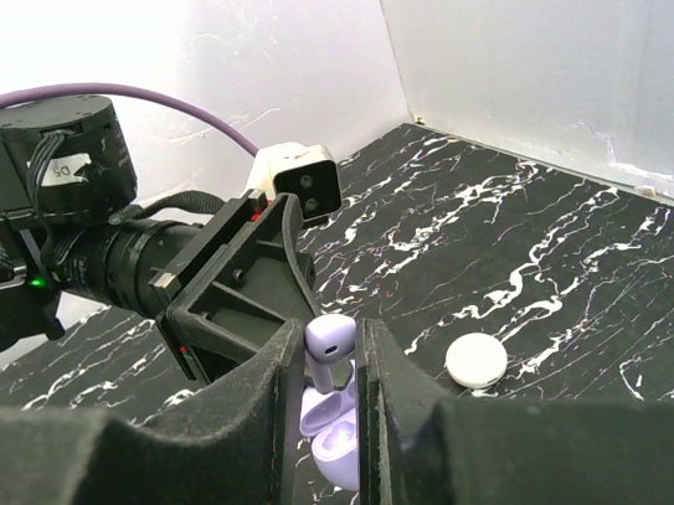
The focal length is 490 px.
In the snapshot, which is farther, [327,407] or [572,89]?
[572,89]

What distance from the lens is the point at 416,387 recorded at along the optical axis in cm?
8.7

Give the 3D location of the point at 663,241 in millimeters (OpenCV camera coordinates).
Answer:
(306, -11, 441)

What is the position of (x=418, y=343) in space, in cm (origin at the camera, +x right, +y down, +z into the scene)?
(7.5, 8.3, 44.4)

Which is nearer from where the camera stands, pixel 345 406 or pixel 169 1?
pixel 345 406

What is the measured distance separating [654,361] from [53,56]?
67.5cm

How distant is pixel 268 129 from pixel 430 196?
0.881 feet

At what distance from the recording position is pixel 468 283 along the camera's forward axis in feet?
1.581

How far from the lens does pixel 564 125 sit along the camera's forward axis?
58.0 centimetres

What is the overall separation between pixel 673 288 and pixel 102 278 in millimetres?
434

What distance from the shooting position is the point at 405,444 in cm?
5.9

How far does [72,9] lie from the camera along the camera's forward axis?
0.565 meters

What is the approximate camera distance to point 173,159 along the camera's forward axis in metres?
0.679

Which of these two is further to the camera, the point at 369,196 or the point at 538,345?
the point at 369,196

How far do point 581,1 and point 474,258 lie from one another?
0.277 metres

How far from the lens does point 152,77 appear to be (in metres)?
0.630

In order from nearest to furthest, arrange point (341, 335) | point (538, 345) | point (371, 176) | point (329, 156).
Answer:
point (341, 335) → point (329, 156) → point (538, 345) → point (371, 176)

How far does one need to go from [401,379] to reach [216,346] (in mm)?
145

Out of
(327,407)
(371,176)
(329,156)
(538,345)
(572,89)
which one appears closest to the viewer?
(327,407)

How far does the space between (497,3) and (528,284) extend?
34.2 cm

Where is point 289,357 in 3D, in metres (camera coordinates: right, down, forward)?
(-0.011, 0.025, 0.117)

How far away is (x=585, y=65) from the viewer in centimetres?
51.7

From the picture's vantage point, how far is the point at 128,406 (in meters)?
0.503
